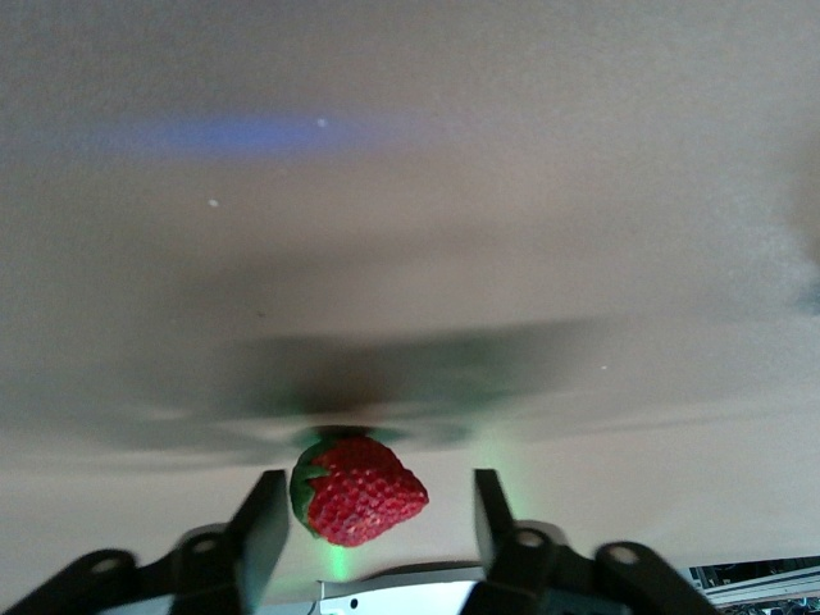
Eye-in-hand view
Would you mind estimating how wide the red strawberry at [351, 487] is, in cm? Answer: 3 centimeters
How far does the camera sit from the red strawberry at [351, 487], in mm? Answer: 136 millimeters
